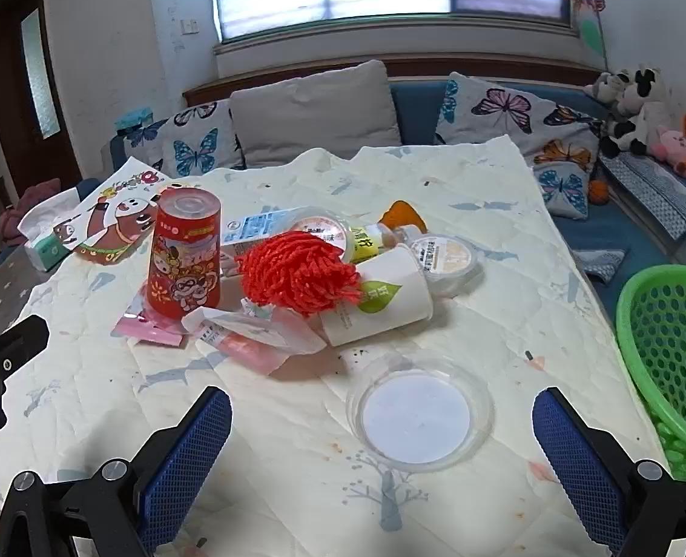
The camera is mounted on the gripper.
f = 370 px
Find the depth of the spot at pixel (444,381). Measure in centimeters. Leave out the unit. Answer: 26.5
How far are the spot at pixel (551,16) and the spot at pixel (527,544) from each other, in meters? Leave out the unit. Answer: 2.351
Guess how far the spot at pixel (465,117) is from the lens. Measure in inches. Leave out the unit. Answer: 44.6
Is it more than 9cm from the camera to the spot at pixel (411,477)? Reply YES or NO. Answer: YES
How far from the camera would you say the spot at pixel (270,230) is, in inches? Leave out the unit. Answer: 15.7
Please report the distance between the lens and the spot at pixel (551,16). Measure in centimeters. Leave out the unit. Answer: 147.0
